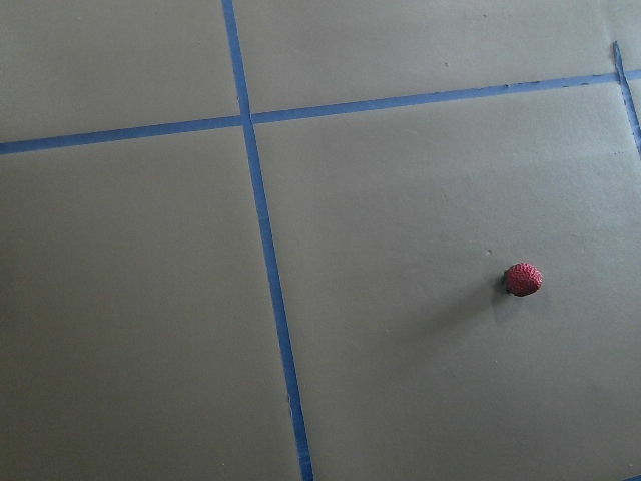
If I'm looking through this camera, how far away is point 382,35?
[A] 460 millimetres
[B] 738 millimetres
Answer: A
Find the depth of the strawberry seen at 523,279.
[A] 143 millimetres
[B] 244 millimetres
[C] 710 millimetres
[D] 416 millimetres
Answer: D
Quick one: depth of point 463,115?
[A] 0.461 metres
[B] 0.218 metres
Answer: A
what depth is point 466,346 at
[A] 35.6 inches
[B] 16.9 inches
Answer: B
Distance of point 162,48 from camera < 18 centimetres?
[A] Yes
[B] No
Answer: B
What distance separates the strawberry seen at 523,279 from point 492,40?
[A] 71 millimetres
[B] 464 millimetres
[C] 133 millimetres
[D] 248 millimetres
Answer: D
